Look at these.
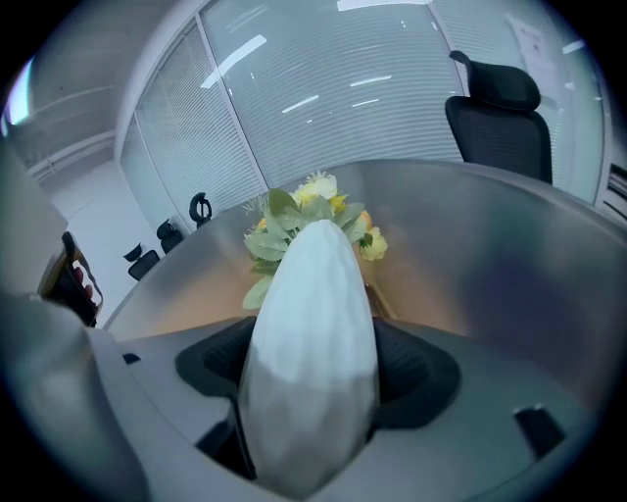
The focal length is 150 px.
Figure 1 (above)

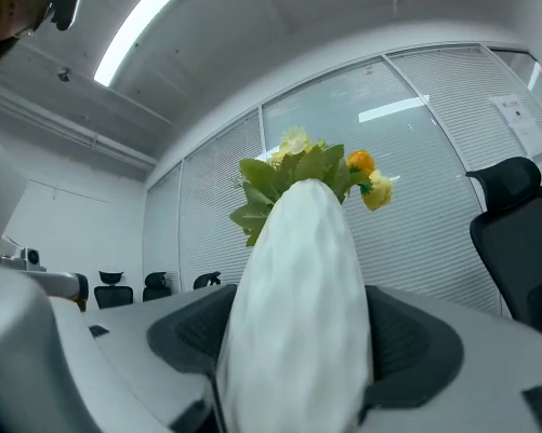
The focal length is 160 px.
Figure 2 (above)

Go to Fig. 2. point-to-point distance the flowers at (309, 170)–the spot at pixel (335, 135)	92.2 centimeters.
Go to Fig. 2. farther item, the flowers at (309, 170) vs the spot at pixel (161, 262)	The spot at pixel (161, 262).
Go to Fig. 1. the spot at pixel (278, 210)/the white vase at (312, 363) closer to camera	The white vase at (312, 363).
